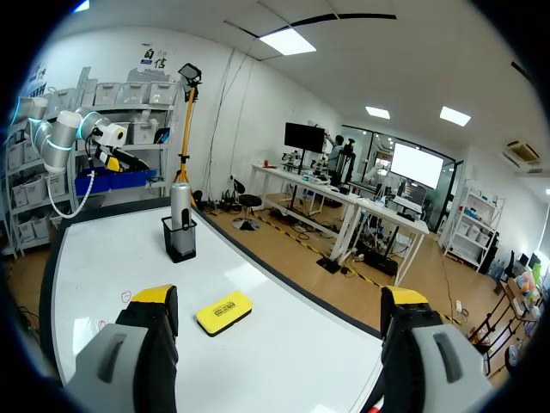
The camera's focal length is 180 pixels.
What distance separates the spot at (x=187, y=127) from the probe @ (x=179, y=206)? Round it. about 162 centimeters
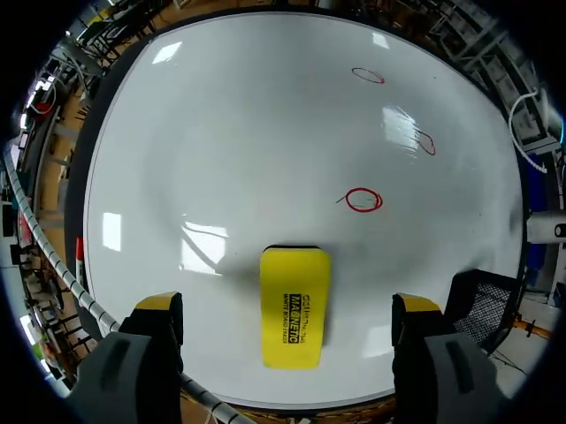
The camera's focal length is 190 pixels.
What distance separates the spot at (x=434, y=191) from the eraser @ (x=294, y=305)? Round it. about 18 centimeters
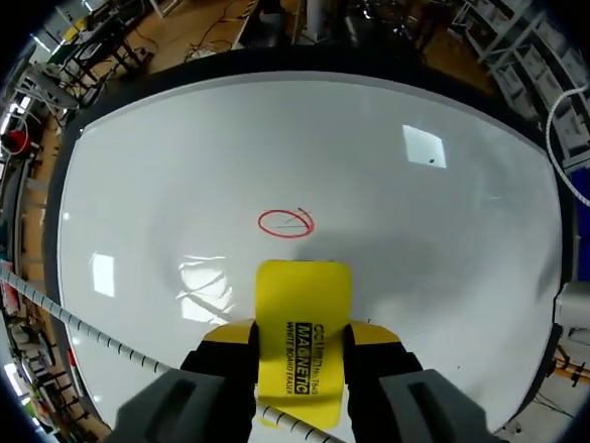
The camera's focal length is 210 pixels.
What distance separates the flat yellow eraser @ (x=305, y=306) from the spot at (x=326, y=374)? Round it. about 4 centimeters
